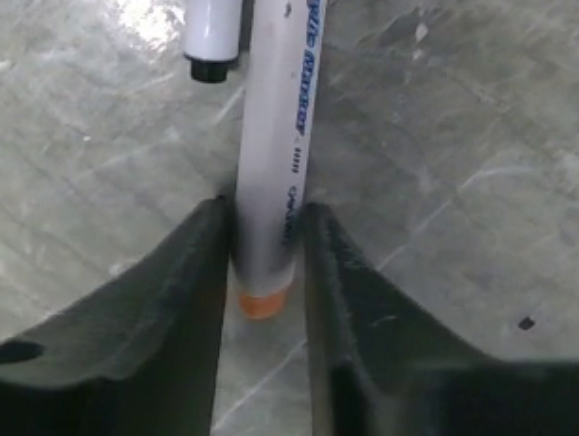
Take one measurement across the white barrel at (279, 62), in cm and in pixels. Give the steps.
Physical size ≈ 1.2 cm
Edges: (249, 59), (316, 67)
Size in pixels = √((316 - 249)² + (67 - 59)²) = 67 px
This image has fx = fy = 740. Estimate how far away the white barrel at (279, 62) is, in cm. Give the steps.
Distance from the camera = focal length · physical size / size in pixels = 740 · 1.2 / 67 = 13.3 cm
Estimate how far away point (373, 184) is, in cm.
15.0
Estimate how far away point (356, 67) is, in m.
0.142
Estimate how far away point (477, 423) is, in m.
0.036
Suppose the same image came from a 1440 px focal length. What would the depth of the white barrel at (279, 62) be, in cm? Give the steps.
Distance from the camera = focal length · physical size / size in pixels = 1440 · 1.2 / 67 = 25.8 cm
